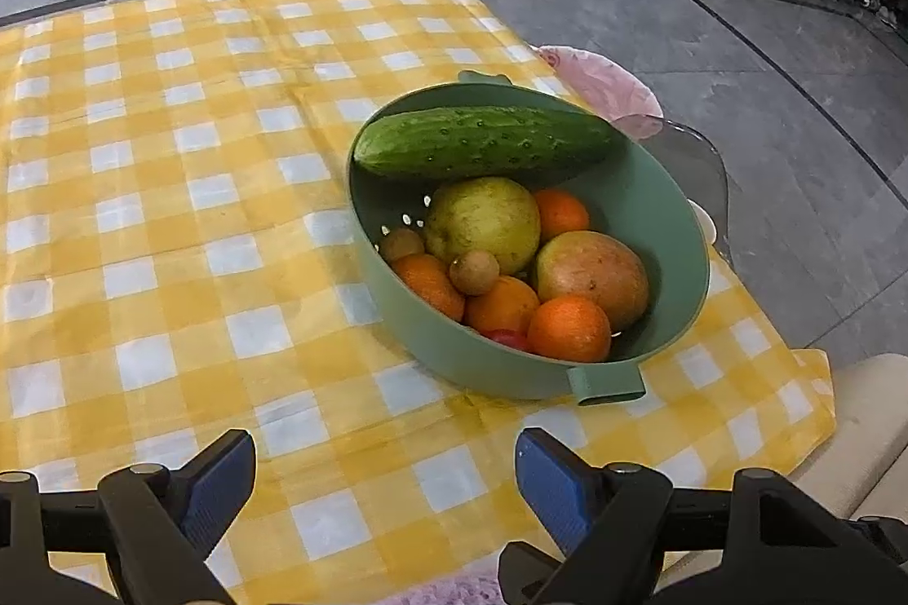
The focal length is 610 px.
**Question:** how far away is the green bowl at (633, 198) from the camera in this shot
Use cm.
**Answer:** Roughly 34.5 cm.

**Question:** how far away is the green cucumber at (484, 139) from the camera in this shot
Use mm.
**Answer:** The camera is 304 mm from the green cucumber at (484, 139).

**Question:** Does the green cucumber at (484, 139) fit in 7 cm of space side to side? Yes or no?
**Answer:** yes

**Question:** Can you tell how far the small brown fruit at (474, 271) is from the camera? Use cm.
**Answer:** Maybe 29.8 cm.

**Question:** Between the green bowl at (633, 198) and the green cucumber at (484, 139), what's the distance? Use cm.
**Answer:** Around 11.0 cm.

